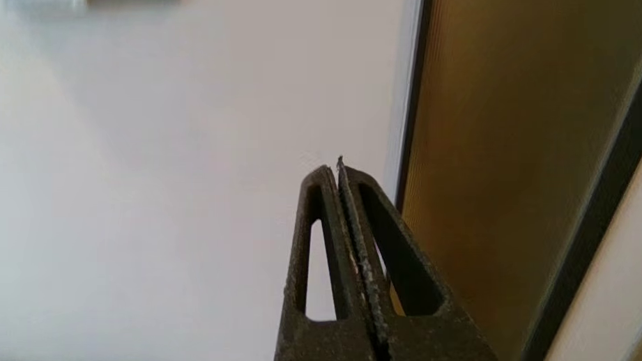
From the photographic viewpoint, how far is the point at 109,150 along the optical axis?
524 mm

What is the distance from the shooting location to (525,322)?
77.5 cm

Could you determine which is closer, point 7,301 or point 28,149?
point 28,149

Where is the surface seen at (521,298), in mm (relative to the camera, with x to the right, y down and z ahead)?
(318, 190, 738)

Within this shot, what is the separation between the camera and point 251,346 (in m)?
0.720

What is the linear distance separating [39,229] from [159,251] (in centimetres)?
16.5

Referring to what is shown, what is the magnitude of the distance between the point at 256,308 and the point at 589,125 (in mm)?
507

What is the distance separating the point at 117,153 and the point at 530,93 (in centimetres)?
48.8

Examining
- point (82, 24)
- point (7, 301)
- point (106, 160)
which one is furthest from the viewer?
point (7, 301)

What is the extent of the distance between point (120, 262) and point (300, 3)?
0.425 meters

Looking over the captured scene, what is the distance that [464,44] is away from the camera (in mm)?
494

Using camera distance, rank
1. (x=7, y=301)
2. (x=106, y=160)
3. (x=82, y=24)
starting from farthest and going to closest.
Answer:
1. (x=7, y=301)
2. (x=106, y=160)
3. (x=82, y=24)

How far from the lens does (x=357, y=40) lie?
1.566 feet

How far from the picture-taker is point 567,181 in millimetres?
618

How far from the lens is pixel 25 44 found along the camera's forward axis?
1.501ft

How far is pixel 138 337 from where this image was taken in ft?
2.285

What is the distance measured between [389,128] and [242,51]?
0.187 m

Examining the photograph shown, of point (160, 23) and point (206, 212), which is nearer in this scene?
point (160, 23)

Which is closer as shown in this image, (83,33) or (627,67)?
(83,33)

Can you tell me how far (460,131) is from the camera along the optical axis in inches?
21.67

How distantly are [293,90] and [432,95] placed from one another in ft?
0.507

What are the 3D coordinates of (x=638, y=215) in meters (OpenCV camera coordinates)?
(0.413, 0.047, 0.622)

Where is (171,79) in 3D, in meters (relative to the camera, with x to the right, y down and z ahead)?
(-0.164, -0.111, 0.485)
